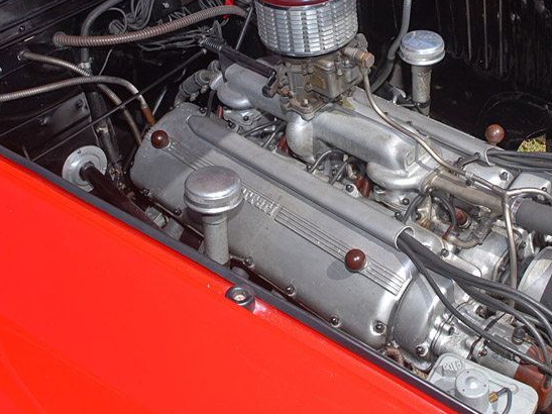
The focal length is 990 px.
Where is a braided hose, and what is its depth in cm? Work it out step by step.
Location: (146, 31)
Edges: (56, 43), (243, 10)
Apparent size = sqrt((243 - 56)^2 + (43 - 10)^2) = 190 px
Physical size ≈ 31.0 cm
Distance from the camera = focal length * physical size / apparent size = 990 * 31.0 / 190 = 161.5 cm
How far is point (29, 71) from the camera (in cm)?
162.2
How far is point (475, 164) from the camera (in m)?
1.53
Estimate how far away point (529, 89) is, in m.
1.84
